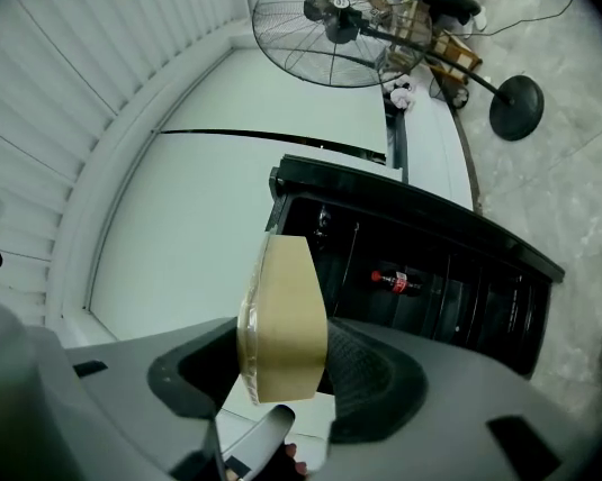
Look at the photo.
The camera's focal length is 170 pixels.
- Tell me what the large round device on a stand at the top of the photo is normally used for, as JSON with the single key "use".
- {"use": "blowing air to cool people or a room"}
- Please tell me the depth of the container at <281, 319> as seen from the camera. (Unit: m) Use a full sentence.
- The z-distance from the camera to the container at <281, 319> is 0.085m.
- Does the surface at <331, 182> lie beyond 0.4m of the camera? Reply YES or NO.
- NO
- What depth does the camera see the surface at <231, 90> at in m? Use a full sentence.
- From the lens, the surface at <231, 90> is about 1.206m away.
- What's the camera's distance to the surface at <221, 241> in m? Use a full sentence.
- Measured from the camera, the surface at <221, 241> is 0.897m away.
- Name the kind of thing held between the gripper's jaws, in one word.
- Package
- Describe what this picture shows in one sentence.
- A wide-angle, tilted view shows a gripper holding a tan package beside a black container with a dark bottle with a red cap and label inside, with white surfaces, a standing fan and a grey floor around it.
